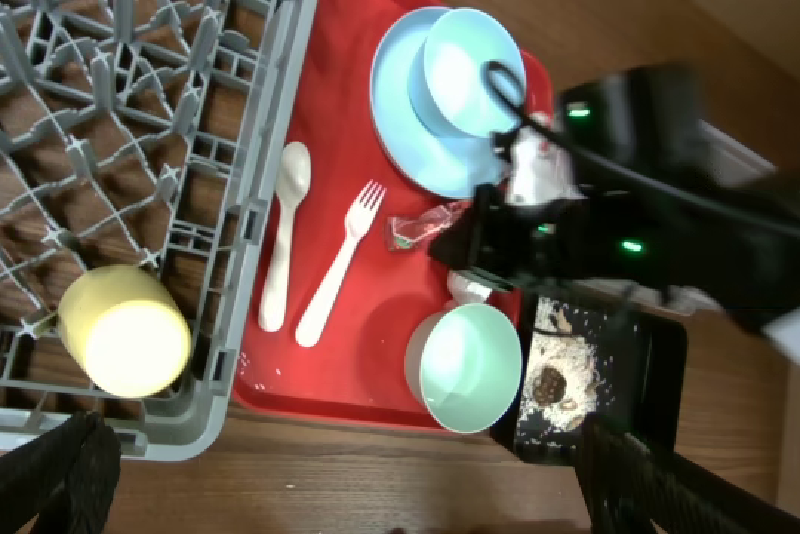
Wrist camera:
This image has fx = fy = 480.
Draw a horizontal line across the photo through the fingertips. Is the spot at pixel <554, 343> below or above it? In the photo, the spot at pixel <554, 343> is above the fingertips.
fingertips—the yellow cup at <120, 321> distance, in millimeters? Close to 203 mm.
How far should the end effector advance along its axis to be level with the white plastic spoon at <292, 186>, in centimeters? Still 32.3 cm.
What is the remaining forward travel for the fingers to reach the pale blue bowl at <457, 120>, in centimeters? 37.5 cm ahead.
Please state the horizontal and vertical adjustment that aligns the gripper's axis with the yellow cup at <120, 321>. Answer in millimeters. Aligning the claw with the yellow cup at <120, 321> in the gripper's own frame takes 122 mm to the left and 67 mm down.
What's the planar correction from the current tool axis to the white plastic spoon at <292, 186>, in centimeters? Move 4.6 cm to the left and 4.4 cm down.
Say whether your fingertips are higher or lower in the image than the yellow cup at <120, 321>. In the image, the fingertips appear lower than the yellow cup at <120, 321>.
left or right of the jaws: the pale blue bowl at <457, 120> right
